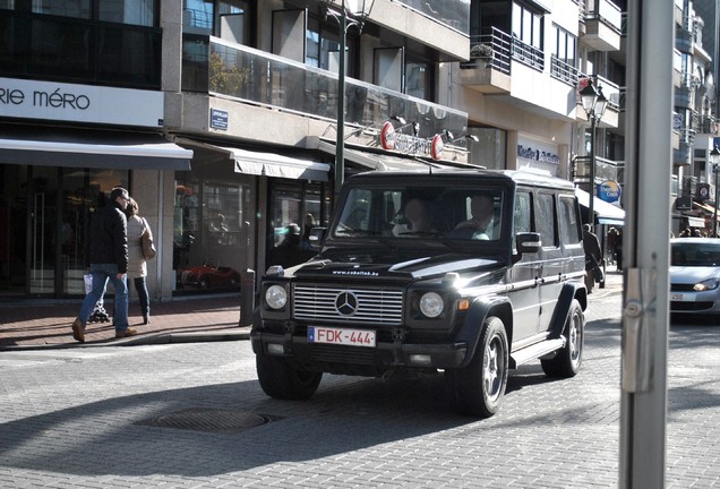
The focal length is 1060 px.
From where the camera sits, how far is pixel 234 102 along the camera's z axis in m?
20.5

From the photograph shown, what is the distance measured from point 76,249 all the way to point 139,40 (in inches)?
155

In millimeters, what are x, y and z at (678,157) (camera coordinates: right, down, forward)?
(17975, -4885, 59844)

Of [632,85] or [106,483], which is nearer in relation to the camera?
[632,85]

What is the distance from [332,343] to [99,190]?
12061mm

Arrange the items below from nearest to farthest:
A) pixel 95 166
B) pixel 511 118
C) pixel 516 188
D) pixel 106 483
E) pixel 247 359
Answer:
pixel 106 483
pixel 516 188
pixel 247 359
pixel 95 166
pixel 511 118

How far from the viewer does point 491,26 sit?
107 ft

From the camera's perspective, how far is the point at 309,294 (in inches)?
336

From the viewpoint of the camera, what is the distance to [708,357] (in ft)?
44.0

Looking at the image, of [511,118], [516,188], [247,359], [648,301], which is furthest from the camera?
[511,118]

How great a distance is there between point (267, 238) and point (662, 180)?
20627 mm

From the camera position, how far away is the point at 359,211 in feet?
32.4

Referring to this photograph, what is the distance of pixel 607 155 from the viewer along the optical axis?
49469mm

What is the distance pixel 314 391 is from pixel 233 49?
12.4 meters

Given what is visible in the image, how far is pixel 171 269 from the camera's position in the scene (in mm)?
20344

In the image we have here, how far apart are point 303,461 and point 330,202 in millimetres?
19136

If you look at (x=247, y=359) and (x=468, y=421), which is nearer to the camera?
(x=468, y=421)

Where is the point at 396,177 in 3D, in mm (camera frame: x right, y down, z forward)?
(340, -622, 9805)

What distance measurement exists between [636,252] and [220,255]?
1961cm

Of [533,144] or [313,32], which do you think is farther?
[533,144]

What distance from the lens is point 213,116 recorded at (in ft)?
64.8

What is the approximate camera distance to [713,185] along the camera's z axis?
77.8m

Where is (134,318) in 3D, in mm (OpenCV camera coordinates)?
(-3556, 1167, 16703)
